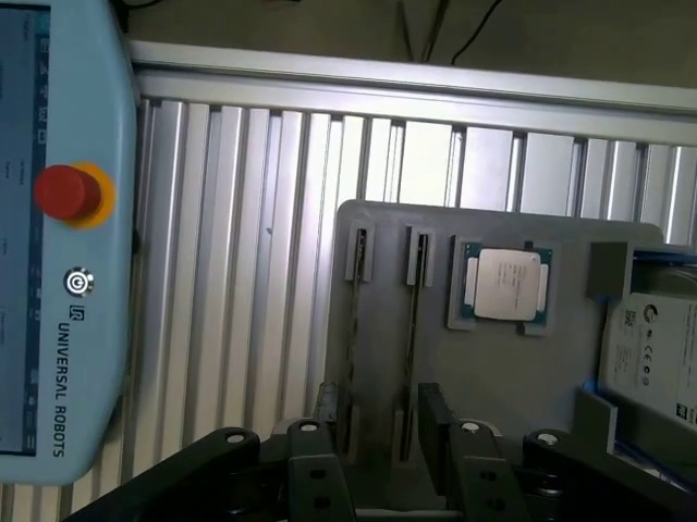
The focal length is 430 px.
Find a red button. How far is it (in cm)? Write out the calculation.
Location: (66, 193)
Edge pixels: (67, 166), (67, 220)
Apparent size = 220 - 166 = 54 px
Actual size ≈ 2.8 cm
Distance from the camera = focal length * actual size / apparent size = 430 * 2.8 / 54 = 22.3 cm
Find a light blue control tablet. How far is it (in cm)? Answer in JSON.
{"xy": [66, 91], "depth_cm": 24.0}
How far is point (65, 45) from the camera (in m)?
0.24
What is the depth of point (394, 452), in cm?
25.8
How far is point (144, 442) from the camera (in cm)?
28.7
